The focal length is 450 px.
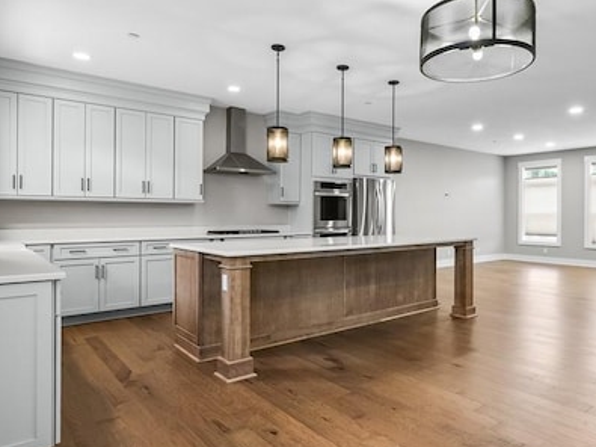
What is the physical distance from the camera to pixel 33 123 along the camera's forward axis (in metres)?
4.95

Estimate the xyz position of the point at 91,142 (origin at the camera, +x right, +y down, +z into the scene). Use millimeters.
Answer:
(-2230, -878, 5249)

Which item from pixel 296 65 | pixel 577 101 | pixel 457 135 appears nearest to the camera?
pixel 296 65

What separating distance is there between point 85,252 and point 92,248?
0.27 ft

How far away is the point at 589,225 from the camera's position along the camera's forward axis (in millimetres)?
9192

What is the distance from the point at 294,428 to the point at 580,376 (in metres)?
2.06

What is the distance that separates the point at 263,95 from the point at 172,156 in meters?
1.35

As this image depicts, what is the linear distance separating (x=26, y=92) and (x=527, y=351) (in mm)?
5372

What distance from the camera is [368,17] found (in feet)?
11.5

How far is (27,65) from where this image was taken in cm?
486

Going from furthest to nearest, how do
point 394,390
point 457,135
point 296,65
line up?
point 457,135 → point 296,65 → point 394,390

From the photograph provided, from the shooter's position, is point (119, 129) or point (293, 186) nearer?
point (119, 129)

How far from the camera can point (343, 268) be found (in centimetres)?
422

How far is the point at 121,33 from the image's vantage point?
402 centimetres

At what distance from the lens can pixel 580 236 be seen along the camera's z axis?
9.34 m

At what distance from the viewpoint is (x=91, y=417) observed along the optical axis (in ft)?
8.61

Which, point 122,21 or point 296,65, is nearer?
point 122,21

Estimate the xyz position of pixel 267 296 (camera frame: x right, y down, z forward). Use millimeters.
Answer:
(-234, 607, 3766)

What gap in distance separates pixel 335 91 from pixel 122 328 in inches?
140

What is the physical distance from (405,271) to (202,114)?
328cm

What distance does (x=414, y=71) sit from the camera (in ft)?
15.6

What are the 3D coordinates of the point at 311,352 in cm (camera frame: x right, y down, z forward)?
(13, 107, 374)
